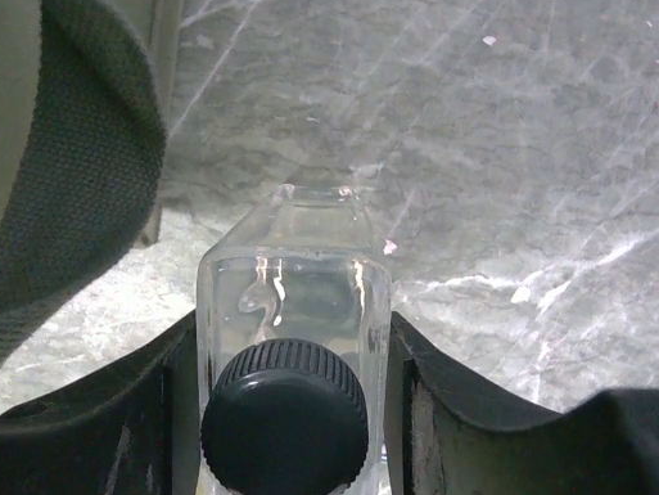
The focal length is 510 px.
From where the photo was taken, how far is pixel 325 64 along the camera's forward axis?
25.6cm

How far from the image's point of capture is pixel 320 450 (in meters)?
0.102

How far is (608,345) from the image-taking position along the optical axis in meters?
0.284

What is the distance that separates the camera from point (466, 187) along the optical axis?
267mm

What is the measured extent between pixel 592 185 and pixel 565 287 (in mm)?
56

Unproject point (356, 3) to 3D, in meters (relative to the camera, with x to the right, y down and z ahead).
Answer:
(0.013, -0.119, 0.248)

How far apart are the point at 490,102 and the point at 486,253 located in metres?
0.079

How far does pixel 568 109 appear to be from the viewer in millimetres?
256

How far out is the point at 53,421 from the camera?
6.7 centimetres

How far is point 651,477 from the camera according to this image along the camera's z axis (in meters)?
0.033

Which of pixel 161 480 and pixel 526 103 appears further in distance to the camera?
pixel 526 103

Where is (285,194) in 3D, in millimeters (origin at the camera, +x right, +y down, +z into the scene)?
(-23, -27, 265)

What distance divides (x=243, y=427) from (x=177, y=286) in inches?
7.75

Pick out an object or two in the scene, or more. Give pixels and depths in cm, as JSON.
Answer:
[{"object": "grey marbled table", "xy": [514, 145], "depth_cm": 26.1}, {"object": "black screw cap", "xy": [285, 428], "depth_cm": 10.2}]

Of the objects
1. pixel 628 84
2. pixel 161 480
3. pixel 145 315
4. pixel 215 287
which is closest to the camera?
pixel 161 480

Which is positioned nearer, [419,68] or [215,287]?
[215,287]

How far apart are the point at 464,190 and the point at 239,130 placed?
0.400 ft

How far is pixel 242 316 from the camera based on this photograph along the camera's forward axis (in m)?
0.124
